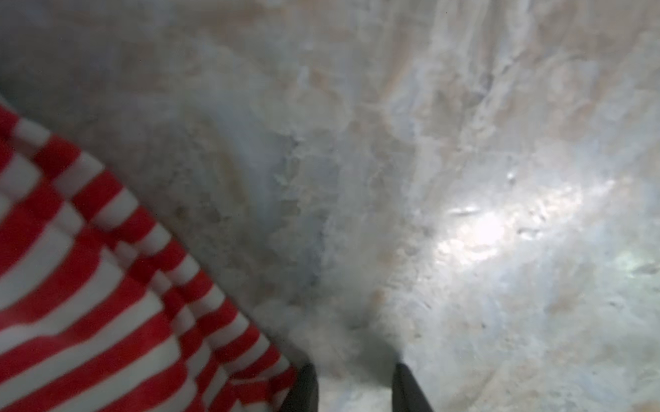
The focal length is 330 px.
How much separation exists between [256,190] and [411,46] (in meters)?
0.05

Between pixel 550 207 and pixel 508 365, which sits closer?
pixel 550 207

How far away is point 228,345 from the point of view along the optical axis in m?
0.09

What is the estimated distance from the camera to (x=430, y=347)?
0.10 meters

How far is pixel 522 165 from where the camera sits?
75 millimetres

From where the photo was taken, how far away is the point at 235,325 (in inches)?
3.42

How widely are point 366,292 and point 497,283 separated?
3.6cm

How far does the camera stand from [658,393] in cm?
10.4

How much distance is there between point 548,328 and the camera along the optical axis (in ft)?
0.31

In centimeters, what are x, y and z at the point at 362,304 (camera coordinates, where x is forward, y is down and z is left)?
(9.4, 2.5, -0.9)

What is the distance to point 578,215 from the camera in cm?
7.9

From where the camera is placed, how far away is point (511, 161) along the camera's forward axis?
74mm

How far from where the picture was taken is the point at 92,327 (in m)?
0.07

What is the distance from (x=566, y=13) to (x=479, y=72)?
19mm

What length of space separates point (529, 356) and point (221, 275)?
9.3 centimetres

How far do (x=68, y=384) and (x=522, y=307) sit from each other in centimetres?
10.7

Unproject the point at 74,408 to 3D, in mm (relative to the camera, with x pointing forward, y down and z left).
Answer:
(72, 37, 50)

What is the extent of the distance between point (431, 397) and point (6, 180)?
117mm

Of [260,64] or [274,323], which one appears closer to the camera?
[260,64]

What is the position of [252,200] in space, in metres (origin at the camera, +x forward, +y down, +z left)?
(0.082, -0.001, 0.018)

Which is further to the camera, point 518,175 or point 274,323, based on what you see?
point 274,323
